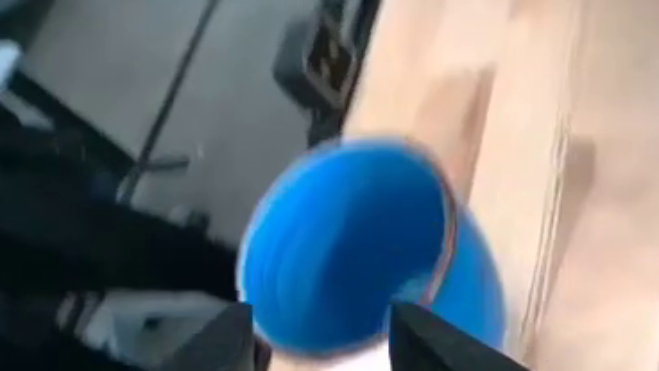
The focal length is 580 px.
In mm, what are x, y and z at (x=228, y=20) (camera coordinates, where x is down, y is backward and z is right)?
(-630, -2262, -394)

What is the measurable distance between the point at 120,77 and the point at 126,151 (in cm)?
69.4

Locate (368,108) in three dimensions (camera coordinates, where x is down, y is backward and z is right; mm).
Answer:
(-49, -387, 24)

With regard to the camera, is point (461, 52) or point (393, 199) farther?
point (461, 52)

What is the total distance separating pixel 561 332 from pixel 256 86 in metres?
1.747

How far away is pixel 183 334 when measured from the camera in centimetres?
151.8

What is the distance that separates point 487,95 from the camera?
342mm

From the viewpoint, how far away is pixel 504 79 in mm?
342

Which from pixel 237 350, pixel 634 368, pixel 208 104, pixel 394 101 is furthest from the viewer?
pixel 208 104

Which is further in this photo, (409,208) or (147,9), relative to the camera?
(147,9)

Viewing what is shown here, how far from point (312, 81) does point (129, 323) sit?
1435 mm

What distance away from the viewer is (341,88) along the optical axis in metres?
0.387

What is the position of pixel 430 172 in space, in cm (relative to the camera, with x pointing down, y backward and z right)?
(-0.4, -20.3, 3.4)

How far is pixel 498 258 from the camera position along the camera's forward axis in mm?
286

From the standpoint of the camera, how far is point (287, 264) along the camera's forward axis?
0.238 metres

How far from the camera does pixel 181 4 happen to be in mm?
2557

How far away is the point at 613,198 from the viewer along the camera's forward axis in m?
0.275

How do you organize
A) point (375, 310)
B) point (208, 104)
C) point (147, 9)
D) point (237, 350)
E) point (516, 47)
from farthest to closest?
1. point (147, 9)
2. point (208, 104)
3. point (516, 47)
4. point (375, 310)
5. point (237, 350)

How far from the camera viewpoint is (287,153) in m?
1.678

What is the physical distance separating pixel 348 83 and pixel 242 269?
0.680 ft

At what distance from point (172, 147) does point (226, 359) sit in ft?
6.599

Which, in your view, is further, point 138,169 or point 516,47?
point 138,169

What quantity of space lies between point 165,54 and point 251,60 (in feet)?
1.825
